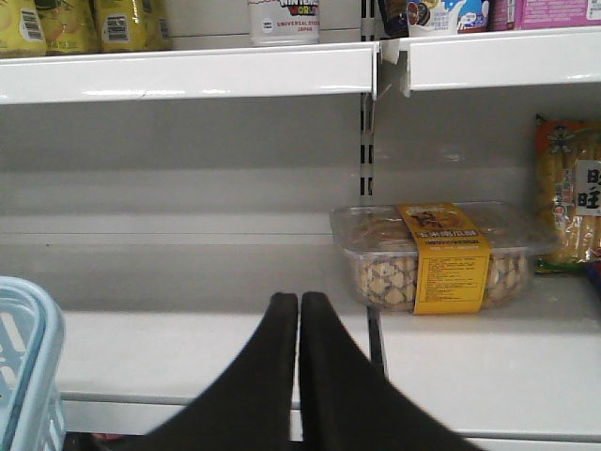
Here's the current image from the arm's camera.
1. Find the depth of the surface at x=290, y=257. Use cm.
69.2 cm.
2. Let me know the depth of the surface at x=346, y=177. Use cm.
69.1 cm.
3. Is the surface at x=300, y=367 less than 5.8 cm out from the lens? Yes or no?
No.
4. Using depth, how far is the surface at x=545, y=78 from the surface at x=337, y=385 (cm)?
25.8 cm.
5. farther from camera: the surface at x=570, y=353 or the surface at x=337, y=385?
The surface at x=570, y=353.
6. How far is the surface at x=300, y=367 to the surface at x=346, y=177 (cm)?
59.8 cm.
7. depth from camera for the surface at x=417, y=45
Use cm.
27.5 cm.
